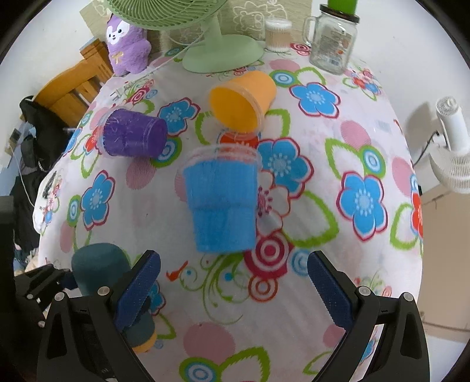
<question>Applying a synthetic depth-of-field filter focused right near the lens, which would lose less detail, the green desk fan or the blue cup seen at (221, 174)?</question>
<answer>the blue cup</answer>
<question>Sorting the blue cup and the green desk fan by pixel row counted from the top, smallest first, which ends up first in the list: the blue cup or the green desk fan?</question>
<answer>the green desk fan</answer>
